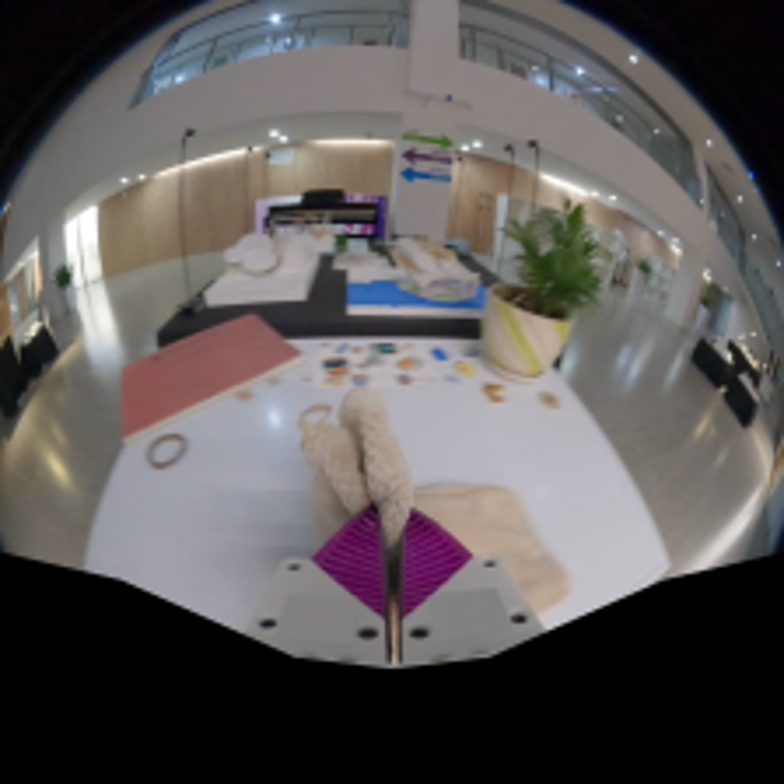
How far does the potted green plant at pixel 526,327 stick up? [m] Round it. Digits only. 0.34
